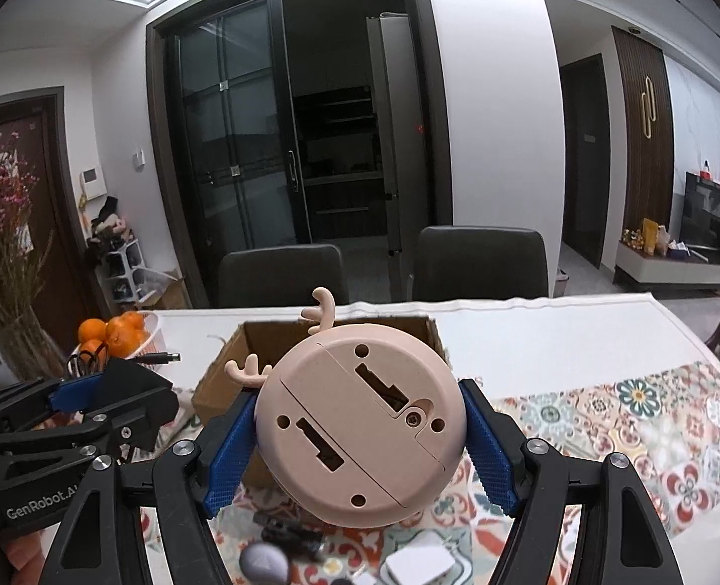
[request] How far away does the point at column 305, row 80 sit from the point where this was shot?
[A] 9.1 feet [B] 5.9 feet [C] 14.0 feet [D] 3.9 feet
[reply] A
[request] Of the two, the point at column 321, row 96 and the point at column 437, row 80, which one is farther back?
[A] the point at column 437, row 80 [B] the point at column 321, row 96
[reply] B
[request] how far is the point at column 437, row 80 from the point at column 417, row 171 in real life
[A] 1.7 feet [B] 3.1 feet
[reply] A
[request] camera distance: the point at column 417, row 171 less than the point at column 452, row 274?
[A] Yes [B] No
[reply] B
